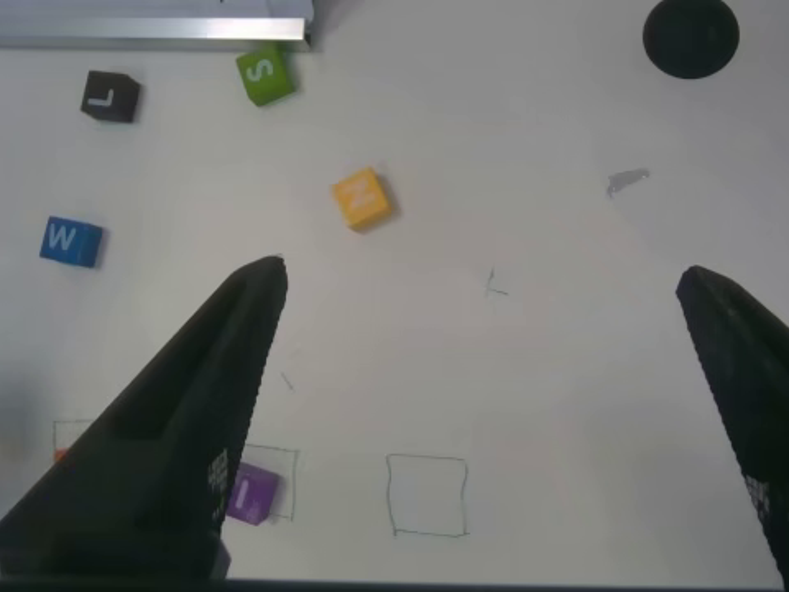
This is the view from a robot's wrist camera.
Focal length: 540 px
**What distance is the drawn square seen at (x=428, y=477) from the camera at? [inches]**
13.1 in

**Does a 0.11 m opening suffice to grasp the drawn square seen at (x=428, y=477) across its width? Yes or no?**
yes

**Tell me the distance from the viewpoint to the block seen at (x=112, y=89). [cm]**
36.1 cm

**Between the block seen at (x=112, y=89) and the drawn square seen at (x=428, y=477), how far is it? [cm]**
33.5 cm

